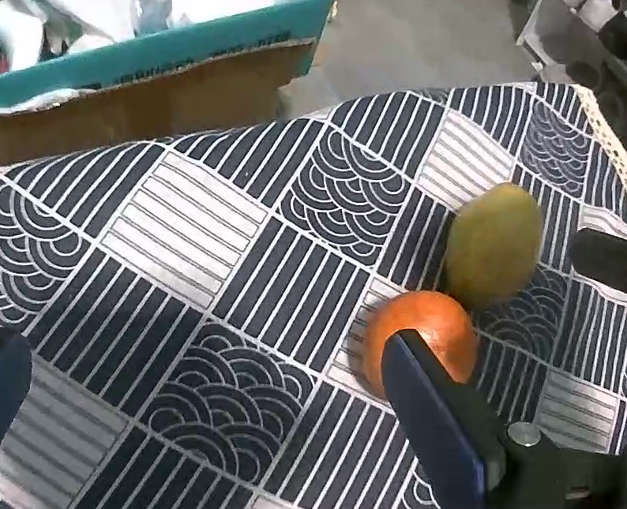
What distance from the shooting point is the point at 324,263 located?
0.29 metres

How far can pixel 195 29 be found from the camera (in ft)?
1.23

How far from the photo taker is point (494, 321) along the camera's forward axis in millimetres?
312

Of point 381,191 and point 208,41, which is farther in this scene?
point 208,41

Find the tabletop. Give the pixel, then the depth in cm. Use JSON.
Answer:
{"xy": [176, 234], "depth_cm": 26.9}

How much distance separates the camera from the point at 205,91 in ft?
1.49

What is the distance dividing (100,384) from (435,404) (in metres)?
0.19

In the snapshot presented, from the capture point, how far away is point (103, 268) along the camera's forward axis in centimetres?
25.1

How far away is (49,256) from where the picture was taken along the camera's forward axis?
0.24 metres

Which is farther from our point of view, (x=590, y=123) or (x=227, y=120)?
(x=227, y=120)

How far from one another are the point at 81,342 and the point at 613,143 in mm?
457

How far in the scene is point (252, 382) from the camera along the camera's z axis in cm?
25.6

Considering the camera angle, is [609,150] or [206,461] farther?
[609,150]

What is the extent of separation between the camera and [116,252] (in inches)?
10.04

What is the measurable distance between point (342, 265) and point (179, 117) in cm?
27.1

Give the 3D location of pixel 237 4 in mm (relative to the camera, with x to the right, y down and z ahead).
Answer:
(-66, -241, 419)

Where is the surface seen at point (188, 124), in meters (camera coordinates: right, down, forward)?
(-0.130, -0.137, 0.484)
